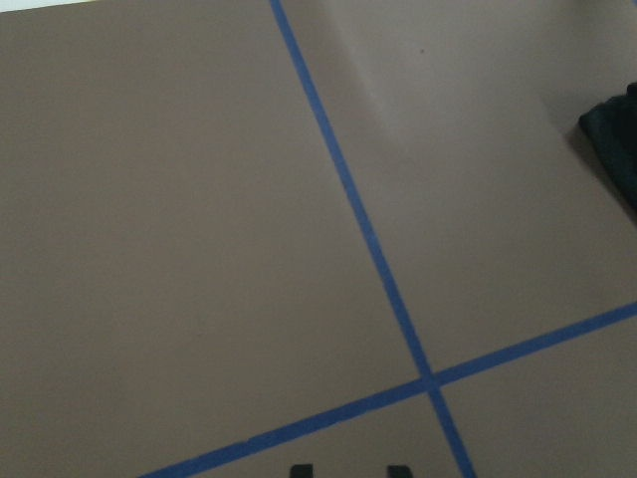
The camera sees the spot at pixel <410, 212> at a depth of 37.3 cm.
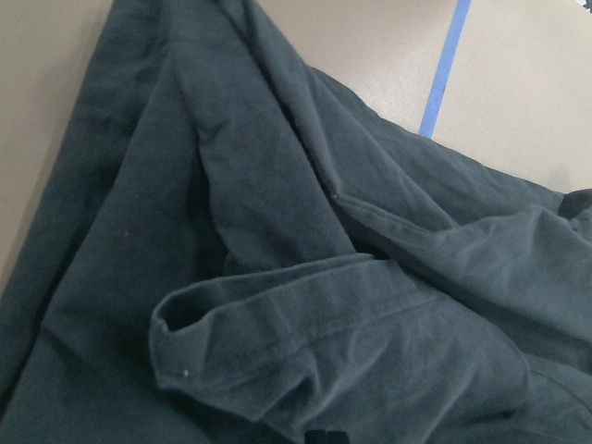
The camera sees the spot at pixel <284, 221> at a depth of 18.6 cm.
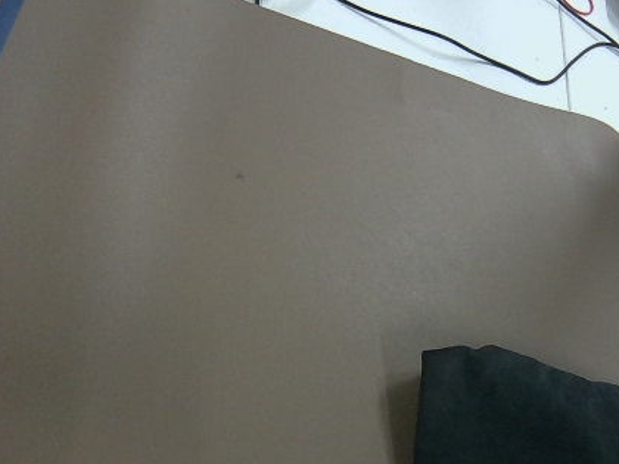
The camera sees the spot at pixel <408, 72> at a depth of 41.2 cm.
